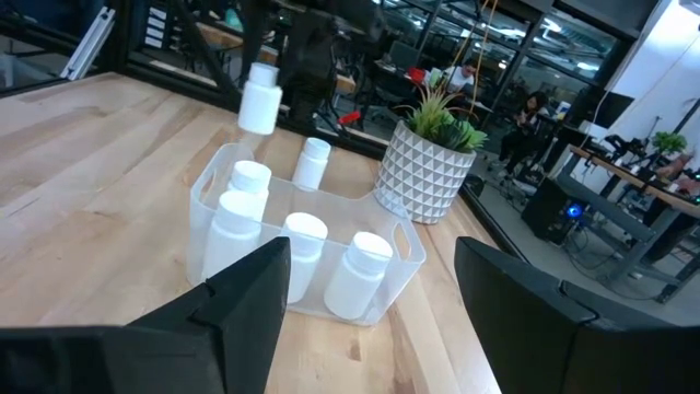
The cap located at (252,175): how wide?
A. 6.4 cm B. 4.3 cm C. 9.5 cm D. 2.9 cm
D
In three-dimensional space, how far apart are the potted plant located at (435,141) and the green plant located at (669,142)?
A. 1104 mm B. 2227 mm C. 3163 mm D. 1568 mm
C
